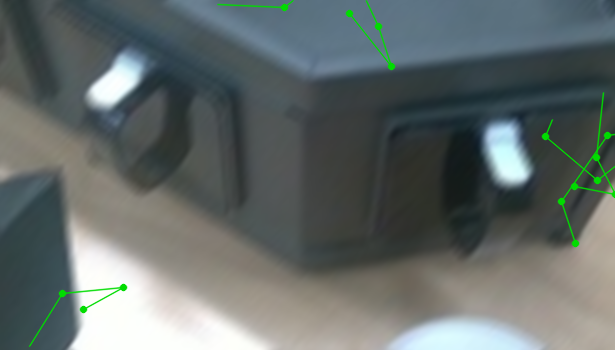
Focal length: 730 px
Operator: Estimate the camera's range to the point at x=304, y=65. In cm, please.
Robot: 21.3 cm.
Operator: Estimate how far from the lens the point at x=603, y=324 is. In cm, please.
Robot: It's roughly 31.2 cm from the lens.
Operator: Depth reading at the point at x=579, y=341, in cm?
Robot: Close to 30.7 cm.
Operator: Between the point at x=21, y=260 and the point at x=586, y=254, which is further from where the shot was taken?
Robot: I think the point at x=586, y=254.
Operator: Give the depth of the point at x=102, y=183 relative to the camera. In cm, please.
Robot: It's 34.8 cm away.
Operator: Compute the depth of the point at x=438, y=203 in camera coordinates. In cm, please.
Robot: 27.9 cm or so.
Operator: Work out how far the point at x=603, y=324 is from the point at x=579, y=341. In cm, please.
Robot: That's roughly 1.5 cm.
